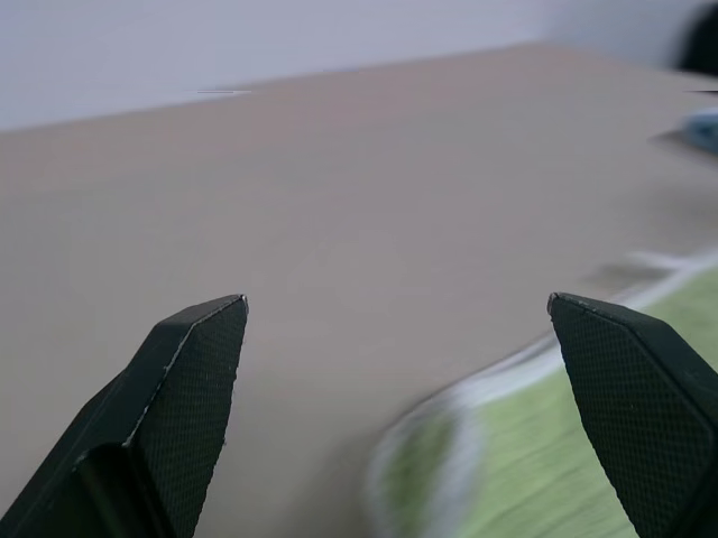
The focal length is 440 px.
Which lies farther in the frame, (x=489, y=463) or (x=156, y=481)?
(x=489, y=463)

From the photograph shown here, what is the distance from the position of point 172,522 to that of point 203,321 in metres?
0.032

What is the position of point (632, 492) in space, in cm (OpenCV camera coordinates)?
(4.5, 3.7, 7.2)

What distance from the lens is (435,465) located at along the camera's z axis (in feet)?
0.511

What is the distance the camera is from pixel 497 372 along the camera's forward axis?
19.1 centimetres

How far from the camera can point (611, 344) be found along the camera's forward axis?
0.258 feet

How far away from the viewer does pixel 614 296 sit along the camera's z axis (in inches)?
9.22

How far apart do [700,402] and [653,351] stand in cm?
1.0

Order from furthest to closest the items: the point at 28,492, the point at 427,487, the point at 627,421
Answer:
the point at 427,487 > the point at 627,421 > the point at 28,492

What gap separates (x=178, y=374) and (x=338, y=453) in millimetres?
102

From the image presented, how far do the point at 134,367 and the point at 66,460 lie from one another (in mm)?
15

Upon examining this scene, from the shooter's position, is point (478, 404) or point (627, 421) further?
point (478, 404)

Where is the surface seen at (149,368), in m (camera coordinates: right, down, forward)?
(-0.031, 0.014, 0.066)

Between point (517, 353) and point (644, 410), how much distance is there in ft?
0.442

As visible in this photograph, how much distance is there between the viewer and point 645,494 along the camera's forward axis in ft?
0.226

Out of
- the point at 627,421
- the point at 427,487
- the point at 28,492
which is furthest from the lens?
the point at 427,487

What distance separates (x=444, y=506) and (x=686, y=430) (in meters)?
0.102

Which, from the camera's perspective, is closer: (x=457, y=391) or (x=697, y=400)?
(x=697, y=400)

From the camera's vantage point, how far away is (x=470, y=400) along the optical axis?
17.9 centimetres

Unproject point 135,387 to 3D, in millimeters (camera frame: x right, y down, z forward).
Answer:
(-32, 17, 63)

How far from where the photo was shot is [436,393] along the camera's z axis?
0.593 ft

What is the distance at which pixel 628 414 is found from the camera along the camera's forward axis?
0.073 m

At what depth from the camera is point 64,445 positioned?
0.057m
